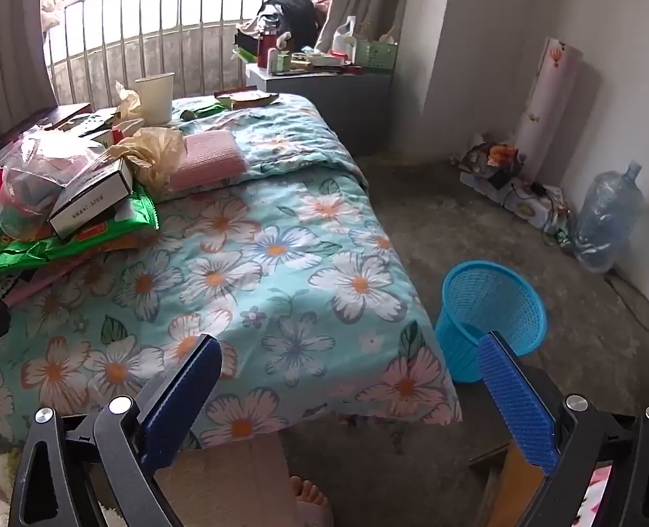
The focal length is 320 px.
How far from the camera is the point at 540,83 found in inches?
37.64

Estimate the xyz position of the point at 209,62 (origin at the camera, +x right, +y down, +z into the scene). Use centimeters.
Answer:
(-89.0, -146.8, 189.9)

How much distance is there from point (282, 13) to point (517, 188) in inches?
55.64

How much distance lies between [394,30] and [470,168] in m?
0.747

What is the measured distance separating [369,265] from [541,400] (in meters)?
0.205

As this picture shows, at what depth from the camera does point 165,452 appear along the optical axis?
67mm

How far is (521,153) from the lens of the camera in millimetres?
1168

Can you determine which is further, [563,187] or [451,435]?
[563,187]

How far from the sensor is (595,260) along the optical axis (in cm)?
95.0

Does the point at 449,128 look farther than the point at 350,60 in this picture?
Yes

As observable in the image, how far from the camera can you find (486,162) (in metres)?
1.131

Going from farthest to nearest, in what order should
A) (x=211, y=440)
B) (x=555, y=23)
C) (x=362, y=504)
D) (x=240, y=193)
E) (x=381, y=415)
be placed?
(x=555, y=23)
(x=362, y=504)
(x=240, y=193)
(x=381, y=415)
(x=211, y=440)

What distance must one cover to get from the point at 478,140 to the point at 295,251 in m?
1.448

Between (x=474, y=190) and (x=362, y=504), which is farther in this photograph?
(x=474, y=190)

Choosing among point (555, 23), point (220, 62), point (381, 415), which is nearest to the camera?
point (381, 415)

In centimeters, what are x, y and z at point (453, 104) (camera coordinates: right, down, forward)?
(58.7, -73.7, 124.9)

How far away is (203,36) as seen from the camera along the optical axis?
67.79 inches

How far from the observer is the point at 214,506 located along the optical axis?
0.588 ft

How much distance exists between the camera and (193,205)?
31.0 centimetres

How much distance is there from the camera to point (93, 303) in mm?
216

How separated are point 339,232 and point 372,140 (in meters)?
1.235

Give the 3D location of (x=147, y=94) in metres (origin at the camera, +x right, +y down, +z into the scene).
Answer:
(-0.296, -0.267, 0.403)

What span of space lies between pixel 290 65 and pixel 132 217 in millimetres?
1125
